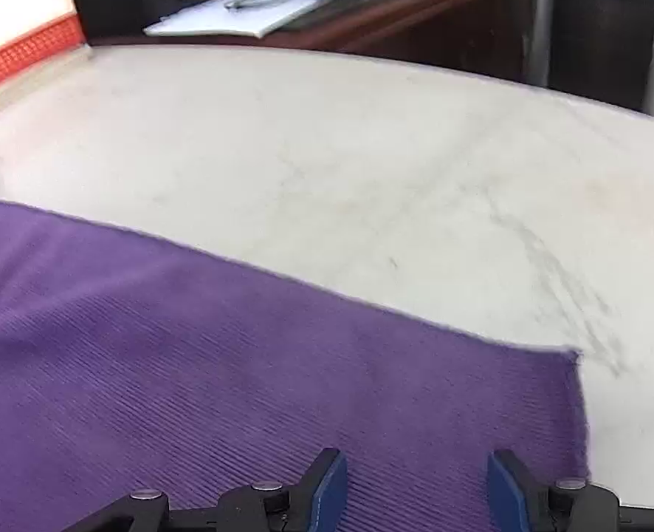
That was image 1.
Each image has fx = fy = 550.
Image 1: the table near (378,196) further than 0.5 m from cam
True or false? False.
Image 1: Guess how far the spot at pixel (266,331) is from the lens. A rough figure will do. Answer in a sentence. The distance from the camera to the spot at pixel (266,331) is 0.22 m.
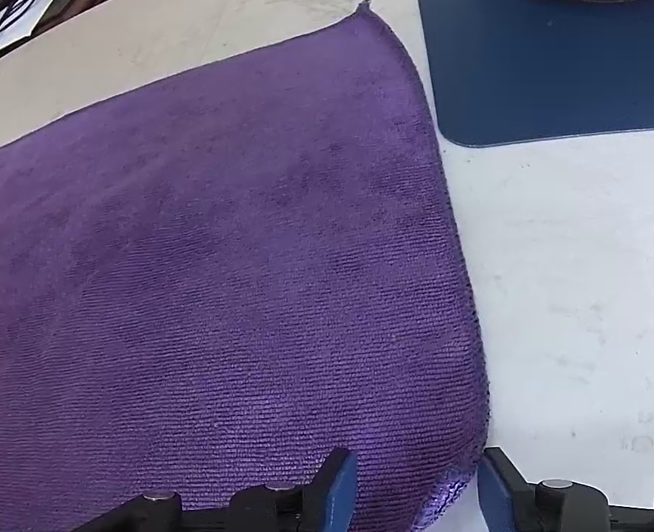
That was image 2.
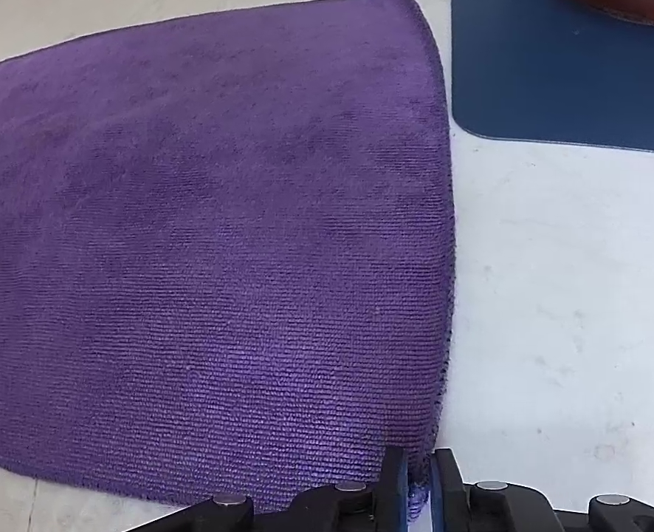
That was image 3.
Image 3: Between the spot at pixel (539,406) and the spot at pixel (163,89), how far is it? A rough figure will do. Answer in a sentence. The 3D distance between the spot at pixel (163,89) and the spot at pixel (539,406) comes to 0.26 m.
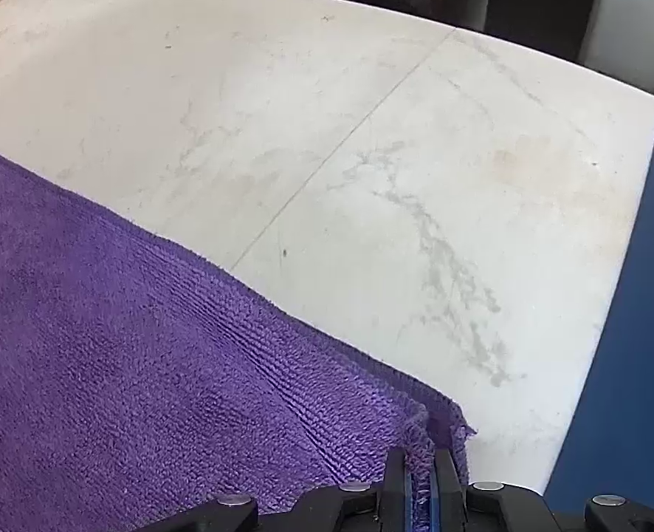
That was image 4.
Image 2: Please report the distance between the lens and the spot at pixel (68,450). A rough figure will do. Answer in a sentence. The distance between the lens and the spot at pixel (68,450) is 0.21 m.
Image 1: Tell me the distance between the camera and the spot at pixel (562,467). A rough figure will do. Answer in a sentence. The spot at pixel (562,467) appears at a camera distance of 0.15 m.
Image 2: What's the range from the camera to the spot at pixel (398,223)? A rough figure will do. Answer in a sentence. The distance between the lens and the spot at pixel (398,223) is 0.22 m.
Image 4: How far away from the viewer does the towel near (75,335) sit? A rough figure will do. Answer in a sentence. The camera sees the towel near (75,335) at a depth of 0.23 m.
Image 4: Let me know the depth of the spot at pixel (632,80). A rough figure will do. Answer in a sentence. The spot at pixel (632,80) lies at roughly 1.57 m from the camera.
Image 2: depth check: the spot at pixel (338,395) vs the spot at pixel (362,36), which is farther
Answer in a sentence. Ranking the spot at pixel (338,395) and the spot at pixel (362,36) by depth, the farther comes out as the spot at pixel (362,36).
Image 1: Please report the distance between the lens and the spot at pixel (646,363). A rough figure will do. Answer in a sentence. Judging by eye, the spot at pixel (646,363) is 0.18 m from the camera.
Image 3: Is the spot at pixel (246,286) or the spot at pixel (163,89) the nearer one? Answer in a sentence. Between the spot at pixel (246,286) and the spot at pixel (163,89), the lens is nearest to the spot at pixel (246,286).
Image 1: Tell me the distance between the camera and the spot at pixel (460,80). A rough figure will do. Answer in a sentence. The distance between the lens and the spot at pixel (460,80) is 0.41 m.
